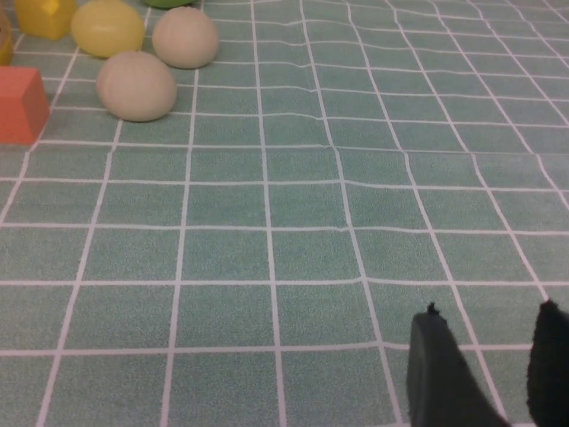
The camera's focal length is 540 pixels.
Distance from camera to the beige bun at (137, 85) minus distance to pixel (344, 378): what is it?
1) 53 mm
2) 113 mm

2)

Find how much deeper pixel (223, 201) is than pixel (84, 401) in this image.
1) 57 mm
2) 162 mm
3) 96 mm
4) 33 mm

3)

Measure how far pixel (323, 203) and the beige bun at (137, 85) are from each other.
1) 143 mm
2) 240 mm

1)

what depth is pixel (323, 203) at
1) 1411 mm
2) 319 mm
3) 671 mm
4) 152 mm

2)

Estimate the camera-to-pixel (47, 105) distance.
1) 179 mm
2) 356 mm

2)

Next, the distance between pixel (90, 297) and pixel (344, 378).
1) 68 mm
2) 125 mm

2)

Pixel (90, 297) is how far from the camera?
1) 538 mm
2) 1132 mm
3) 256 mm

3)

